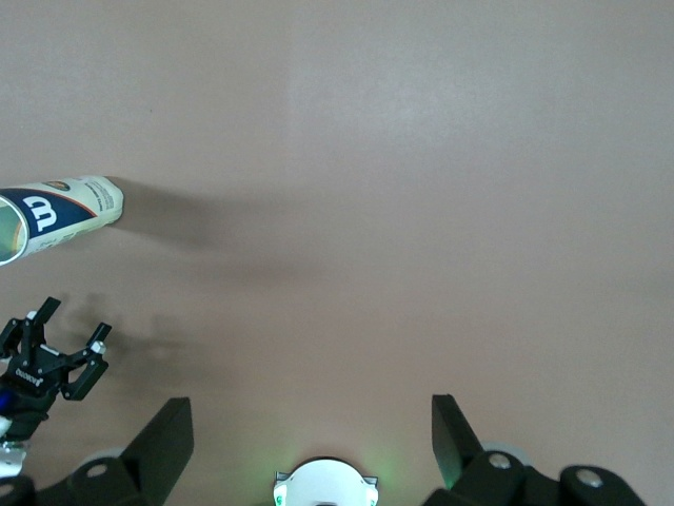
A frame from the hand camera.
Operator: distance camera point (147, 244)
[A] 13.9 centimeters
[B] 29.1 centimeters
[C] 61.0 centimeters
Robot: [C] 61.0 centimeters
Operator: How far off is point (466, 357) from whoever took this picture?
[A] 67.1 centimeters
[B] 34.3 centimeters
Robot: [A] 67.1 centimeters
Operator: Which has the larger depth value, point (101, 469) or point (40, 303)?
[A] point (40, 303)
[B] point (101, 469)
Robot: [A] point (40, 303)
